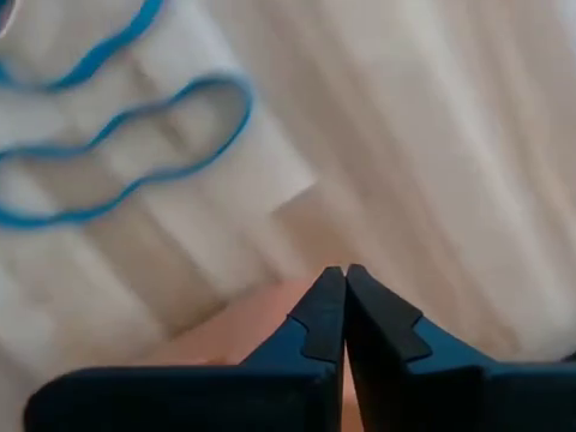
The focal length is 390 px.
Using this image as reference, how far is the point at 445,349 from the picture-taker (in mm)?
60

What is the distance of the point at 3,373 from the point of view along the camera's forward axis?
257 millimetres

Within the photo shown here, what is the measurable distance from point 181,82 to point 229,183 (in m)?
0.059

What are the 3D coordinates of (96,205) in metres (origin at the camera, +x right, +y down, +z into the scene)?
(-0.109, -0.006, 0.227)

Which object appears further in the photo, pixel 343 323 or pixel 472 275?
pixel 472 275

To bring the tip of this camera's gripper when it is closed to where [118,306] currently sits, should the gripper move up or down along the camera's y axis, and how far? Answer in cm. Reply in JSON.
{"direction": "down", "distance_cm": 3.7}

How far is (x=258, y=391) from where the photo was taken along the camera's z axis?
0.034 meters

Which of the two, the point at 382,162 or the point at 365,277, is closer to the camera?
the point at 365,277

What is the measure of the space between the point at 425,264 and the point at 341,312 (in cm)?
18.3

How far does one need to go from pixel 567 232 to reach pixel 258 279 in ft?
0.649

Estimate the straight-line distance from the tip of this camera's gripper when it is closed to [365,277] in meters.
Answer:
0.014

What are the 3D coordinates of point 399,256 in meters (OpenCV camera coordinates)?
(0.069, 0.025, 0.239)

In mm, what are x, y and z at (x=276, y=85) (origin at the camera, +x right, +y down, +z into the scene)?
(-6, -70, 211)

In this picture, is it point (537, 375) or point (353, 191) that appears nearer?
point (537, 375)

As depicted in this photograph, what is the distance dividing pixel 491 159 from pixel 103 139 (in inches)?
8.70

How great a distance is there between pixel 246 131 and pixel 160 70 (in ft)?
0.178

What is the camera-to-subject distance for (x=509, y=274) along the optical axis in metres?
0.243

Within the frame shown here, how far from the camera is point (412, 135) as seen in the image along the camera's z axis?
0.718 ft

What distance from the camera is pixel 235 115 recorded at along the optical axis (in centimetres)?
21.5

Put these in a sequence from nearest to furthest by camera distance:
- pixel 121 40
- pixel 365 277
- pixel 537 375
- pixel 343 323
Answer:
pixel 537 375
pixel 343 323
pixel 365 277
pixel 121 40

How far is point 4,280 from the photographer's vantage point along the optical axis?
240mm

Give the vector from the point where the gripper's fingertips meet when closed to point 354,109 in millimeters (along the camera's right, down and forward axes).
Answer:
(20, -78, 107)

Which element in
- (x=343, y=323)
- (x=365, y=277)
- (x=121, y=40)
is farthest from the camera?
(x=121, y=40)

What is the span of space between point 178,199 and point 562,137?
0.229 metres

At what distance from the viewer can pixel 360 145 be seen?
0.723 ft

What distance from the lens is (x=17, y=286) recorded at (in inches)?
9.48

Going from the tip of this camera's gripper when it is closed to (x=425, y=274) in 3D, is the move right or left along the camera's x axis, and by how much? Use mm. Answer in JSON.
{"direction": "right", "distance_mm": 70}
